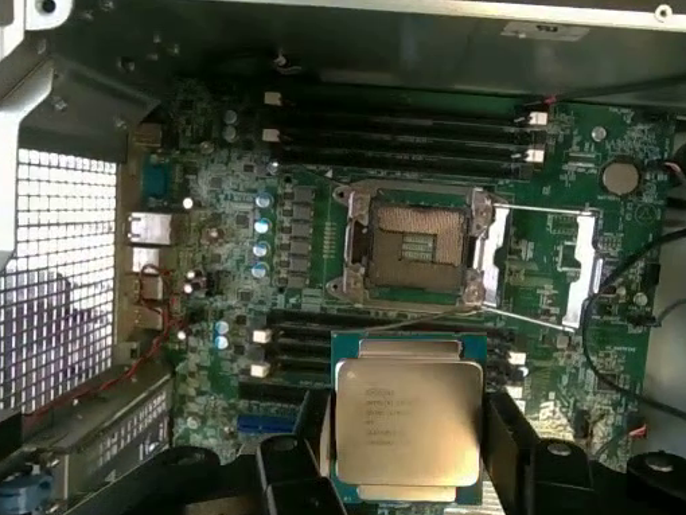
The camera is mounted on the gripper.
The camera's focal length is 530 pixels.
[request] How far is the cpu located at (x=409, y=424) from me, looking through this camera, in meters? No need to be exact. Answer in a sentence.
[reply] In camera coordinates, the cpu located at (x=409, y=424) has a depth of 0.14 meters.
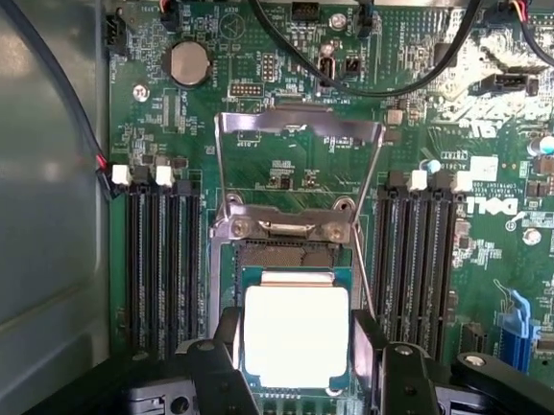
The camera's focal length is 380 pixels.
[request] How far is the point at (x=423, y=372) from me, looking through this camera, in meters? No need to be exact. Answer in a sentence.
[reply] In camera coordinates, the point at (x=423, y=372) has a depth of 0.09 meters.
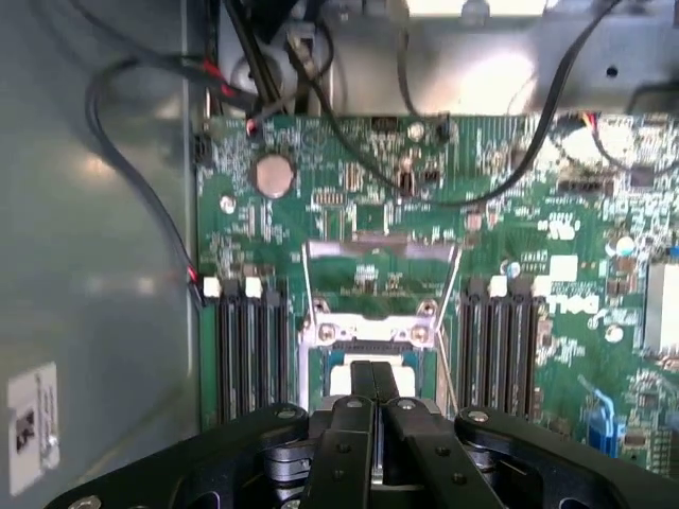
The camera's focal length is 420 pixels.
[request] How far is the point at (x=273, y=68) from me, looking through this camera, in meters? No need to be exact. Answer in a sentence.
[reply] In camera coordinates, the point at (x=273, y=68) has a depth of 0.23 meters.
